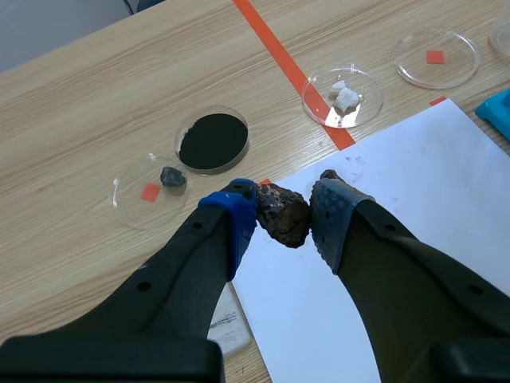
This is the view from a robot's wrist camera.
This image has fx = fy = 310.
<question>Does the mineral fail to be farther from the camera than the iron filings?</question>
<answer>yes</answer>
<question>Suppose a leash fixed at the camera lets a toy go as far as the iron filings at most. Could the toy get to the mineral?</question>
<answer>yes</answer>
